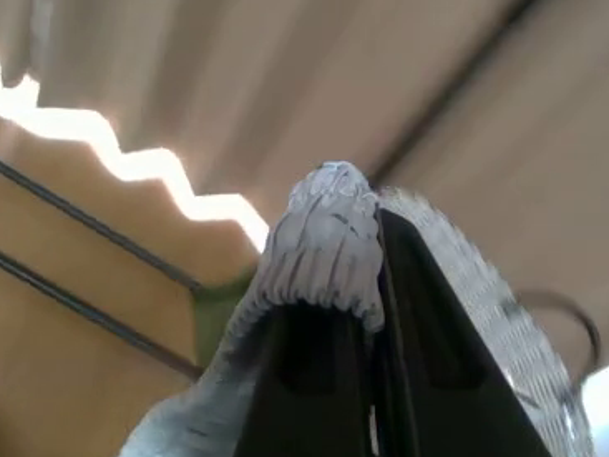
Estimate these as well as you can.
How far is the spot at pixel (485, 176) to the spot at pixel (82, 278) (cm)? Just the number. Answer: 75.2
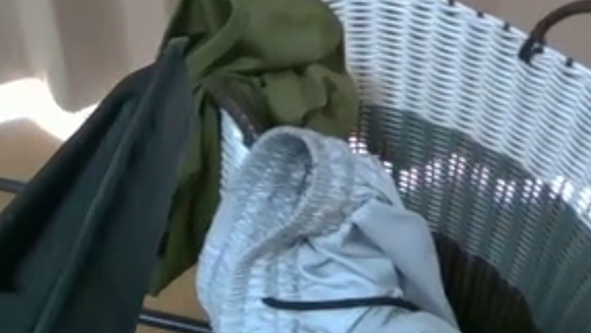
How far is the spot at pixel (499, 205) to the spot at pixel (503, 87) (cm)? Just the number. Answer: 13.3
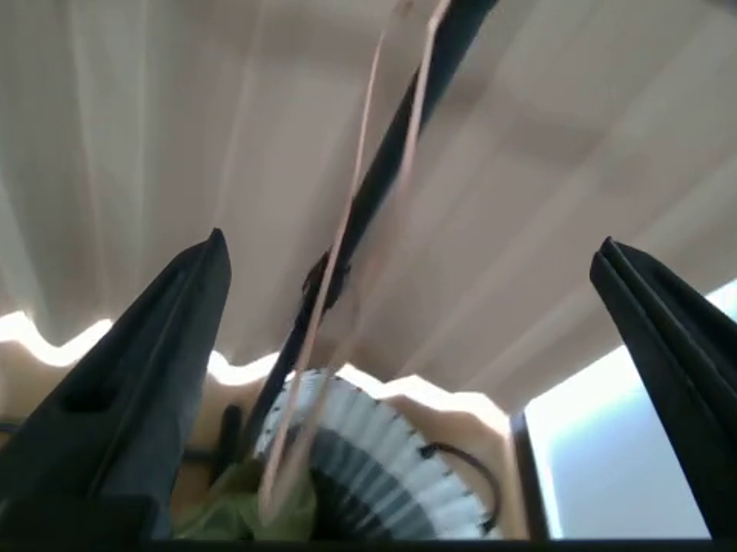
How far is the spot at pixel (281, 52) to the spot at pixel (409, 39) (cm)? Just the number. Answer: 15.0
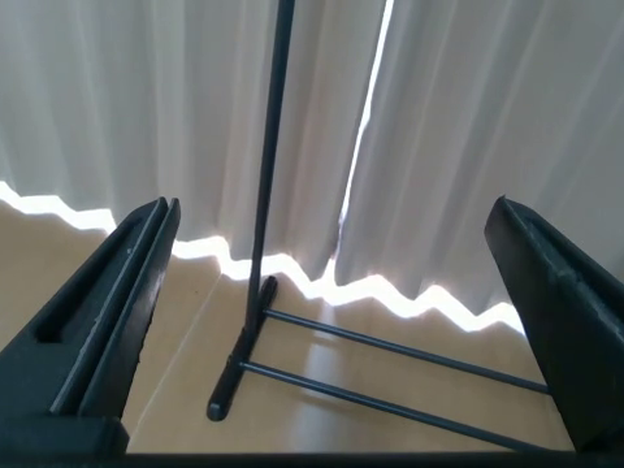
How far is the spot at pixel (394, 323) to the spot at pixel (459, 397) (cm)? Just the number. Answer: 22.3
